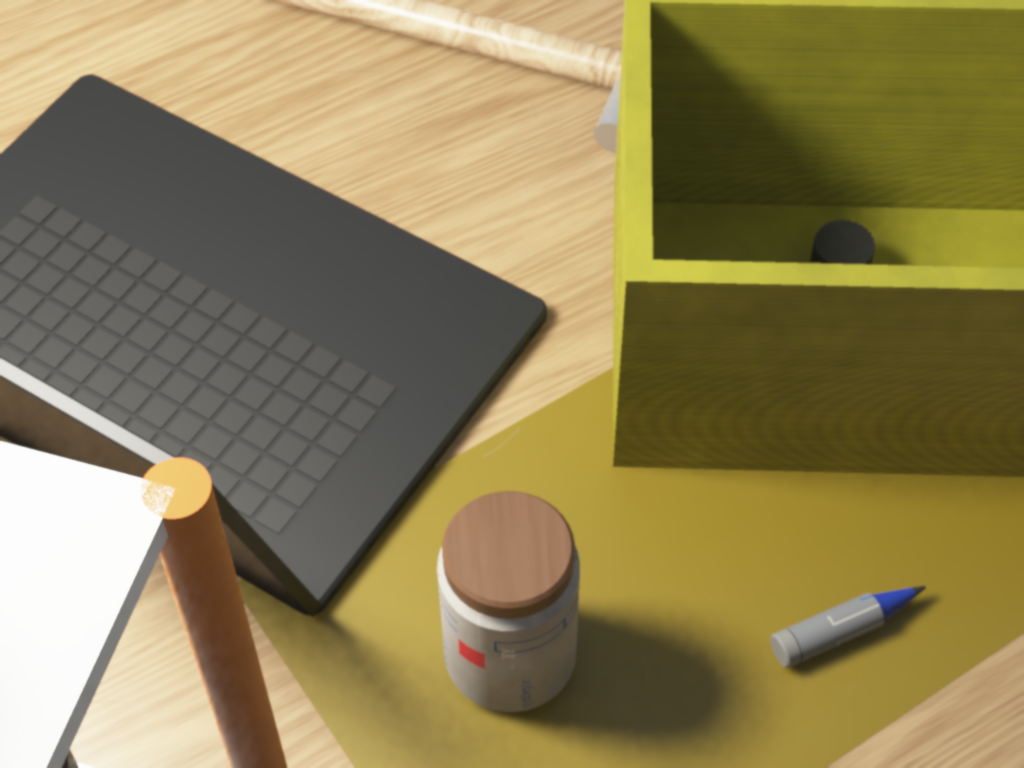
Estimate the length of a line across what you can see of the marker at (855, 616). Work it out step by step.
Actual span ≈ 9.0 cm
Endpoints: (774, 653), (925, 586)
Apparent span = sqrt((925 - 774)^2 + (653 - 586)^2) = 165 px
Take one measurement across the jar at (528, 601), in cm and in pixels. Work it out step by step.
Actual span ≈ 6.5 cm
Endpoints: (440, 601), (578, 601)
Apparent span = 578 - 440 = 138 px
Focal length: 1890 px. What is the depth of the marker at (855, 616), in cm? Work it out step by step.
Distance = focal length * actual span / apparent span = 1890 * 9.0 / 165 = 103.1 cm
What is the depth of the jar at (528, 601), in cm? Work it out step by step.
Distance = focal length * actual span / apparent span = 1890 * 6.5 / 138 = 89.0 cm
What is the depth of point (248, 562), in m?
0.922
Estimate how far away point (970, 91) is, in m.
1.055
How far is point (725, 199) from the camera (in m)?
1.140
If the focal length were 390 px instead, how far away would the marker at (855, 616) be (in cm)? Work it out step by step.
Distance = focal length * actual span / apparent span = 390 * 9.0 / 165 = 21.3 cm
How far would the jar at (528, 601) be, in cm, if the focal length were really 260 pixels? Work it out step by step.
Distance = focal length * actual span / apparent span = 260 * 6.5 / 138 = 12.2 cm
